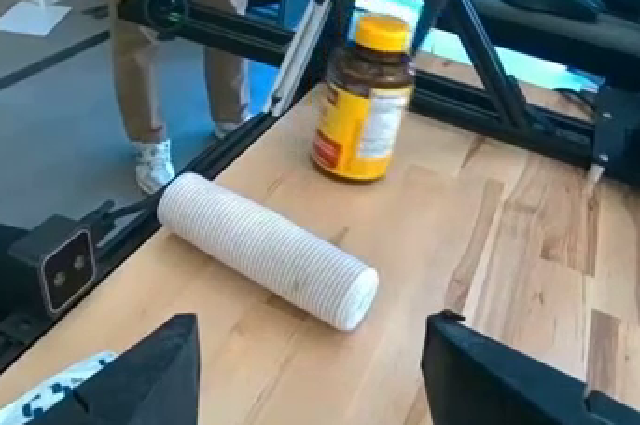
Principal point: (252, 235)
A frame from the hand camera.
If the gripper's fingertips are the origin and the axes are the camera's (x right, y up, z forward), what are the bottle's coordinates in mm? (75, 148, 370)
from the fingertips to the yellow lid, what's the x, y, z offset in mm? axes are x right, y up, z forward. (84, 179, 364)
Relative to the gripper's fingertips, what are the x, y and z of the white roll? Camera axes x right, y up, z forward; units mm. (5, 2, 286)
